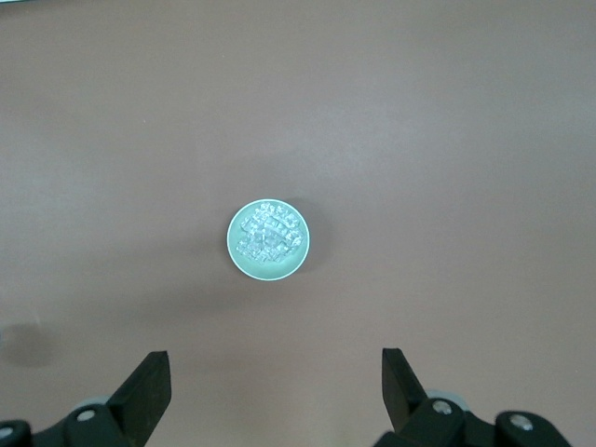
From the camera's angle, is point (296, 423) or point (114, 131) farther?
point (296, 423)

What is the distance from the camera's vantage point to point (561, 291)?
65.9 centimetres

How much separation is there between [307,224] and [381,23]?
14.22 inches

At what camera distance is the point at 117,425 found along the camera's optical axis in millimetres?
104

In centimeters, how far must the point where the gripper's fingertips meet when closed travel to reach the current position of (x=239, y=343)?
53.0

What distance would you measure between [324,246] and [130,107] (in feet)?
1.343

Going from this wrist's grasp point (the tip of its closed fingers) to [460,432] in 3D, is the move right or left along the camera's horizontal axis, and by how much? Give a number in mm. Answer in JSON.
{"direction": "right", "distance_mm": 54}

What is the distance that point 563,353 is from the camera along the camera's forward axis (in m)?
0.673

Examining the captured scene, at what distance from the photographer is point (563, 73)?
24.19 inches

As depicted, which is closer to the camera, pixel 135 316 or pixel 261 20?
pixel 261 20

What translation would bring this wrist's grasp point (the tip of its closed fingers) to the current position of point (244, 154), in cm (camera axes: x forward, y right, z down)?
(45.7, -8.5, -18.2)

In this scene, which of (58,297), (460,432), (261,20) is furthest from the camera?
(58,297)

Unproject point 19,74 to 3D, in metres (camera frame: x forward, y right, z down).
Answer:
(0.600, -0.472, -0.252)

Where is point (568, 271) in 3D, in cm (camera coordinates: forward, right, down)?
(65.5, 49.3, 8.5)

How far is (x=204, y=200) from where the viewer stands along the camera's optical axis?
0.629 m

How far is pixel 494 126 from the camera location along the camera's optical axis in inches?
24.52

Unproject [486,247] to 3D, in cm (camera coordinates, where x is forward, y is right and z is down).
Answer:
(64.7, 33.7, 4.0)

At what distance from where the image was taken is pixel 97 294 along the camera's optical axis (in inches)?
25.41

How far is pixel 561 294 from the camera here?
0.660m

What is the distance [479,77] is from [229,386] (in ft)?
2.323

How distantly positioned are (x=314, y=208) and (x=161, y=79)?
0.338 meters

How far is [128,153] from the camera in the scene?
618 mm

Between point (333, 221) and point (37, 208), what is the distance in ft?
1.707

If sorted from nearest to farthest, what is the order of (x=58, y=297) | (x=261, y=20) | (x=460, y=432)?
(x=460, y=432) < (x=261, y=20) < (x=58, y=297)

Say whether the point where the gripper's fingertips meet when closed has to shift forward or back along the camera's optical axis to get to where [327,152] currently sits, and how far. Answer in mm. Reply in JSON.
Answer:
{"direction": "forward", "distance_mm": 460}

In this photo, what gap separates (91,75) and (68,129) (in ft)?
0.328
